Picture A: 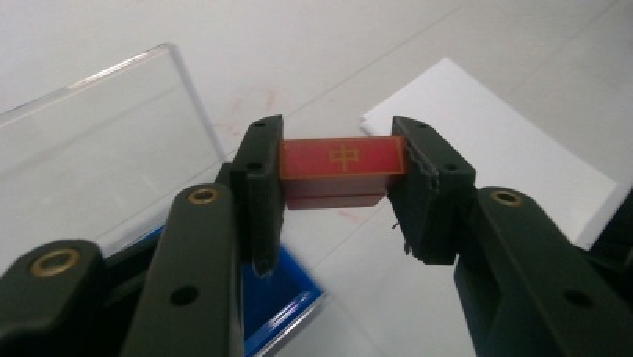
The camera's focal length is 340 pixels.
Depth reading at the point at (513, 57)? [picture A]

About 298 mm from the camera.

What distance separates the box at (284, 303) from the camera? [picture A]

About 173 mm from the camera.

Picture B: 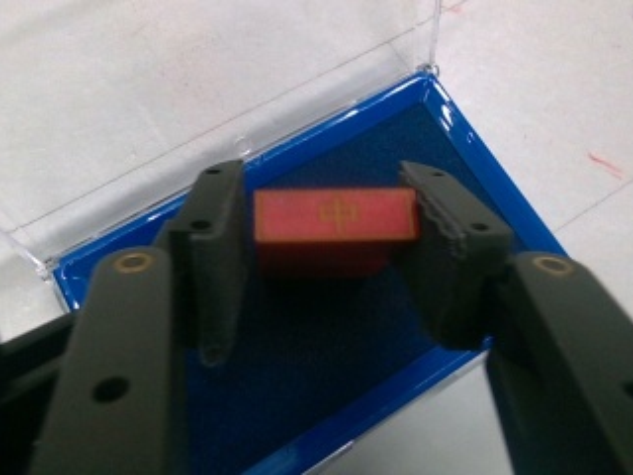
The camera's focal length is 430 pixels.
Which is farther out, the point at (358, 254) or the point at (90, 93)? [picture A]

The more distant is the point at (90, 93).

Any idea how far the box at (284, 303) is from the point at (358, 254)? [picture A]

Somewhere around 54 mm.

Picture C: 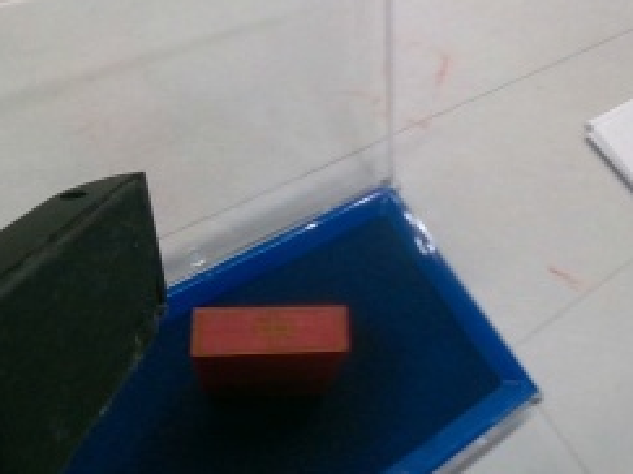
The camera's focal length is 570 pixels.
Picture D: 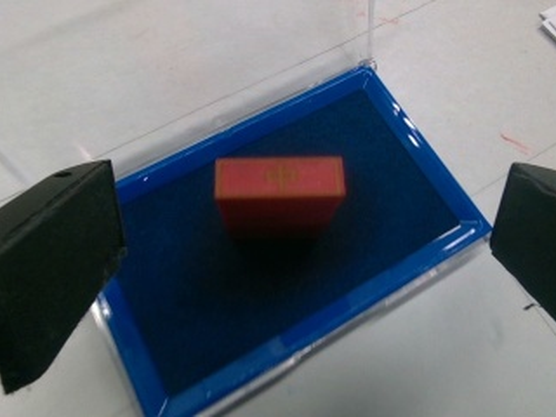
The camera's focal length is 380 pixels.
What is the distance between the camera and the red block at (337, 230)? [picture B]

It's about 79 mm away.

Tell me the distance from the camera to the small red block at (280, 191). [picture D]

That's 97 mm.

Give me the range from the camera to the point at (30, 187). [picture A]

Around 200 mm.

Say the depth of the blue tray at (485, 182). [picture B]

Depth: 136 mm.

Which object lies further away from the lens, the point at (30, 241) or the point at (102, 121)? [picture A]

The farther one is the point at (102, 121).

